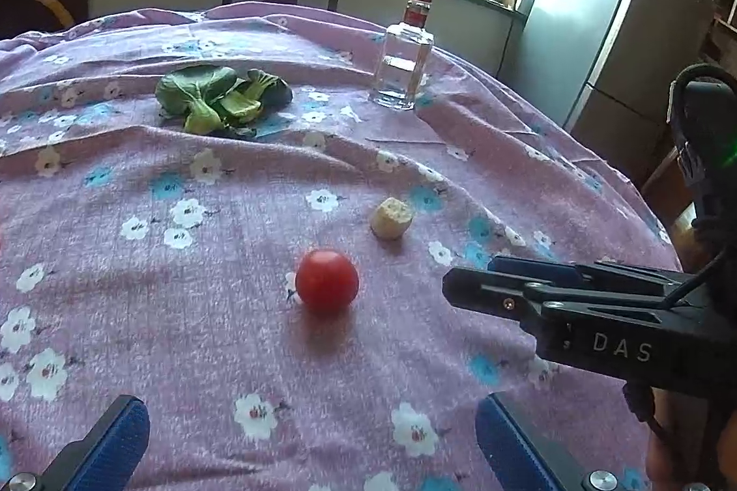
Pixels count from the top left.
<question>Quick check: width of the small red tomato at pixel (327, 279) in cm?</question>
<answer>3.2 centimeters</answer>
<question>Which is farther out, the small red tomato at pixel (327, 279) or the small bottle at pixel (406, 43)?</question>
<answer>the small bottle</answer>
